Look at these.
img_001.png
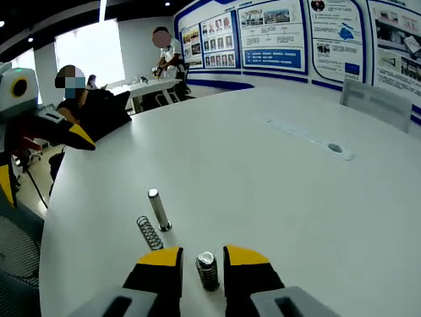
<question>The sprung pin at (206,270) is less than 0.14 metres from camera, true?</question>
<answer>yes</answer>
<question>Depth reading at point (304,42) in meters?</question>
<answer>roughly 1.59 metres</answer>
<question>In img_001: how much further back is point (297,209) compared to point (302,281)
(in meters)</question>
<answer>roughly 0.08 metres</answer>
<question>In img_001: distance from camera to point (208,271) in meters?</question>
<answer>roughly 0.11 metres</answer>
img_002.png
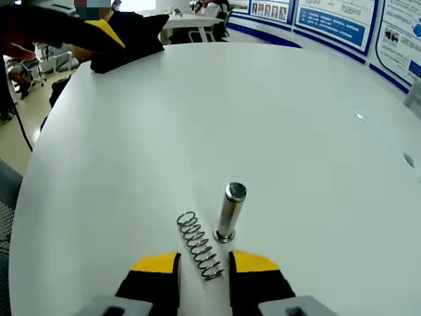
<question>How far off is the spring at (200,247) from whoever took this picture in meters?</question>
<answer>roughly 0.13 metres</answer>
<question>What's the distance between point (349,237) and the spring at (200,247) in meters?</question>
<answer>roughly 0.13 metres</answer>
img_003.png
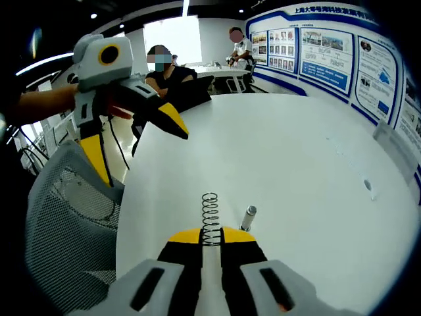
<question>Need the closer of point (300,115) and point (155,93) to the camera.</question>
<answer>point (155,93)</answer>
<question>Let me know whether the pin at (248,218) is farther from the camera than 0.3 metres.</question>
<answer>no</answer>
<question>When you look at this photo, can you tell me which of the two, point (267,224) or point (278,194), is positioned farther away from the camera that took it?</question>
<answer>point (278,194)</answer>
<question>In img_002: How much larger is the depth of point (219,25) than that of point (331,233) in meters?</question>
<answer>roughly 1.93 metres</answer>
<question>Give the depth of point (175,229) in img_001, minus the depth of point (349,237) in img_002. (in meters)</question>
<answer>0.07 metres</answer>
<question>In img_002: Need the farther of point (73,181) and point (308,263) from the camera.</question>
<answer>point (73,181)</answer>
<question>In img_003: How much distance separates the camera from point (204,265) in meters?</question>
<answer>roughly 0.15 metres</answer>
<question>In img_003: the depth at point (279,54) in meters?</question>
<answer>roughly 2.14 metres</answer>
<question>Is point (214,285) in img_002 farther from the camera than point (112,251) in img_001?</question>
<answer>no</answer>
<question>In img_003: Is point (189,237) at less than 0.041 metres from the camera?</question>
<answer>no</answer>
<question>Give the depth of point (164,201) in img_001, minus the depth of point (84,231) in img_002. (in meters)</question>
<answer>0.12 metres</answer>
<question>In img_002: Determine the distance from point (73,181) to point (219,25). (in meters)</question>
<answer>roughly 2.57 metres</answer>
